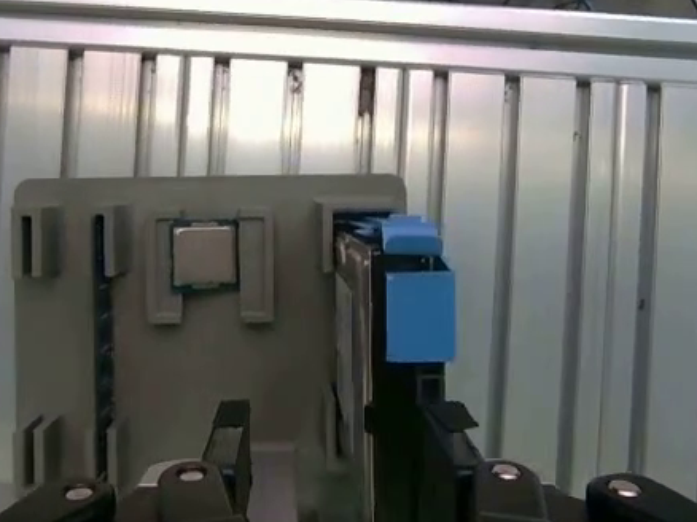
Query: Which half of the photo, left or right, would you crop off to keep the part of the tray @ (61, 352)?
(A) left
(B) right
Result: B
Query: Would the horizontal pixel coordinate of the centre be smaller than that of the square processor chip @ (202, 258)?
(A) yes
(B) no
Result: B
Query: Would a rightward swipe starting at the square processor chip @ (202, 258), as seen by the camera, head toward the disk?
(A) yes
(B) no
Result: A
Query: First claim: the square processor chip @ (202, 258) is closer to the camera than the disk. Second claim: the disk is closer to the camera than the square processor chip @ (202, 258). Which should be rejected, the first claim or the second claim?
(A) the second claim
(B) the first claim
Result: B
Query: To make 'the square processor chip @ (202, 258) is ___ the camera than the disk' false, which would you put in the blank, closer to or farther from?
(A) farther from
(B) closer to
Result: B
